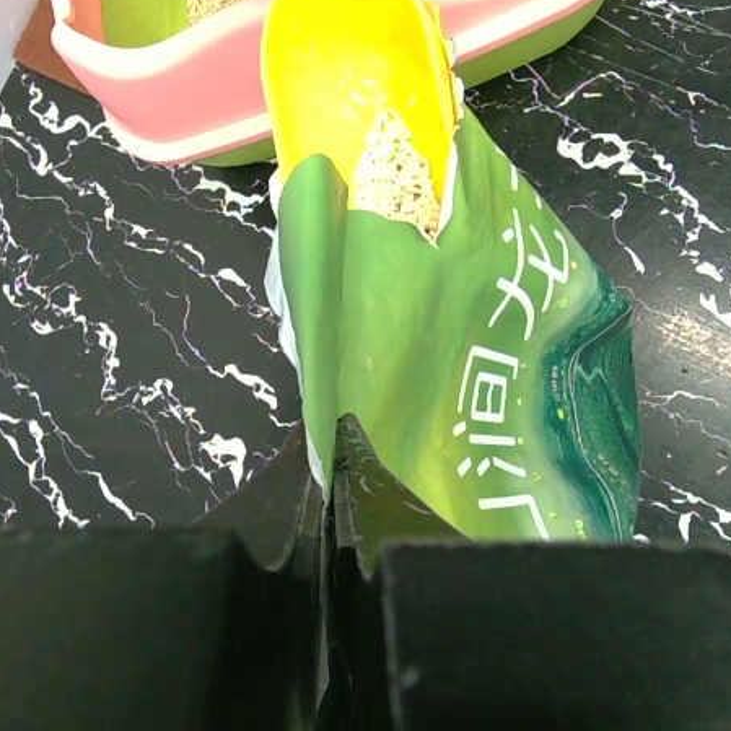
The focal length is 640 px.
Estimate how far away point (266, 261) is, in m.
0.47
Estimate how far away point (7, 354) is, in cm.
56.5
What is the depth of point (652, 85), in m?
0.38
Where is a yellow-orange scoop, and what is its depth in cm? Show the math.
Location: (355, 48)
Endpoints: (261, 57), (451, 82)
Size in pixels = √((451 − 261)² + (82 − 57)²) = 192 px
Actual size ≈ 6.1 cm
Distance from the camera = focal length × actual size / size in pixels = 640 × 6.1 / 192 = 20.3 cm
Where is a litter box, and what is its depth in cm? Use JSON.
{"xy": [181, 96], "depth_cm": 36.9}
